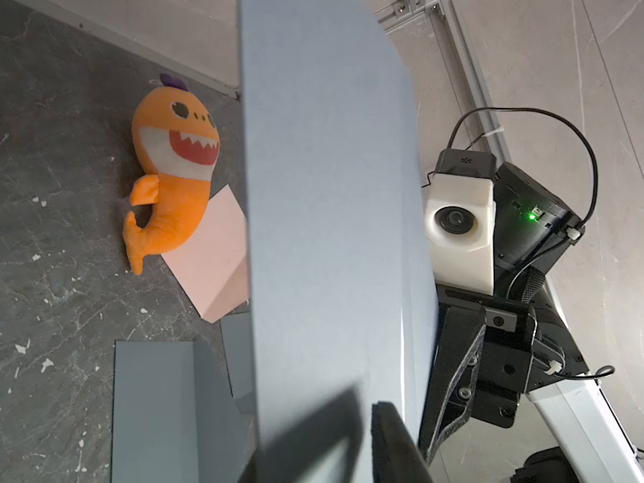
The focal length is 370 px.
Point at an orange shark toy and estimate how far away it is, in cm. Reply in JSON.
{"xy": [173, 128], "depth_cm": 44.9}
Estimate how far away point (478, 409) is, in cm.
22.0
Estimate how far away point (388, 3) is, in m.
0.73
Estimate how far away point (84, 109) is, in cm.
43.2
